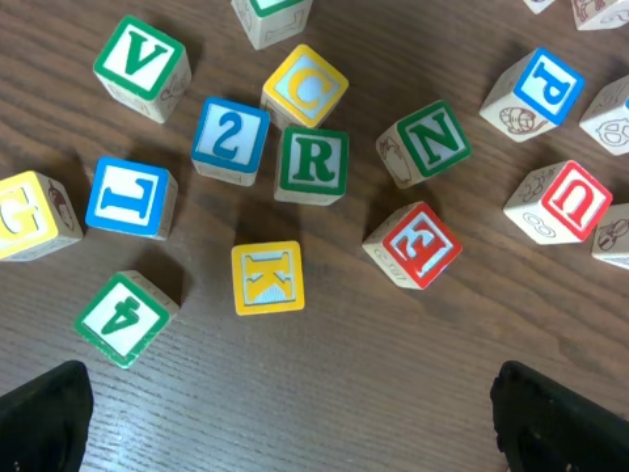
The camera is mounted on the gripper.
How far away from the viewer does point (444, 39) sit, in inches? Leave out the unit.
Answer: 9.5
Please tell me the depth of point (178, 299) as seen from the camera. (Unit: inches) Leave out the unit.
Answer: 8.1
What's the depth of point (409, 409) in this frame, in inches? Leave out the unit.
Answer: 8.8
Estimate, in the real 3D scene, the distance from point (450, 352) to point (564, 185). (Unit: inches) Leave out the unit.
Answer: 4.0
